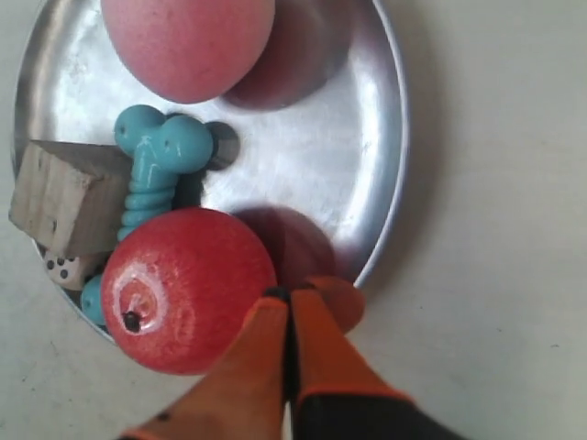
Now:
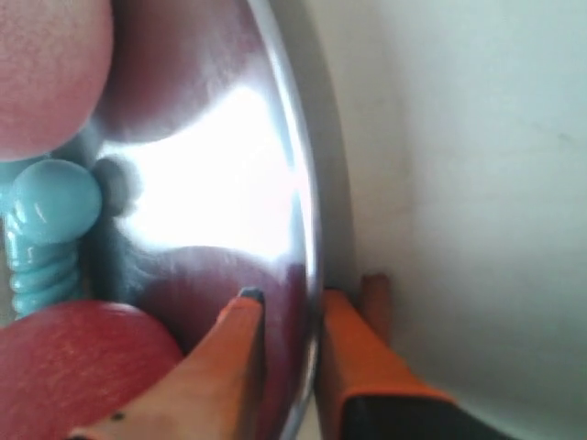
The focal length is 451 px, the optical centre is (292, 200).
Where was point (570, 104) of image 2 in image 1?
[550, 132]
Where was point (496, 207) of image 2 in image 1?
[511, 175]
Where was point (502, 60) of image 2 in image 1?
[524, 109]
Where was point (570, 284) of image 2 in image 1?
[540, 212]
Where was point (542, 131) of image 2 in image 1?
[537, 142]
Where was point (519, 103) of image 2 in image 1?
[529, 129]
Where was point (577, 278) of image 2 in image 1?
[543, 209]
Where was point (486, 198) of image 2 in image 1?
[506, 171]
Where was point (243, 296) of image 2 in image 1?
on the gripper
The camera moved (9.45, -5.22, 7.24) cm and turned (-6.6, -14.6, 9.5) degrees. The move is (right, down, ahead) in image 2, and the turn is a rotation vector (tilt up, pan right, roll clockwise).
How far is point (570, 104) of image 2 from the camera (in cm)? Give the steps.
In image 1: (550, 132)
Lens distortion: small
Without the rotation = (550, 132) rotated by (6.6, 14.6, -9.5) degrees = (721, -7)
Shift in x = 721 - 570 = 151 px
Pixels from centre = 721 - 292 = 429 px
Depth = (focal length · move right - pixels from centre · move ahead) / shift = (451 · 9.45 - 429 · 7.24) / 151 = (4261.95 - 3105.96) / 151 = 1155.99 / 151 = 7.7 cm
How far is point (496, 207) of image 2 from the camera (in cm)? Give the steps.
In image 1: (511, 175)
Lens distortion: small
Without the rotation = (511, 175) rotated by (6.6, 14.6, -9.5) degrees = (669, 58)
Shift in x = 669 - 496 = 173 px
Pixels from centre = 669 - 292 = 377 px
Depth = (focal length · move right - pixels from centre · move ahead) / shift = (451 · 9.45 - 377 · 7.24) / 173 = (4261.95 - 2729.48) / 173 = 1532.47 / 173 = 8.9 cm
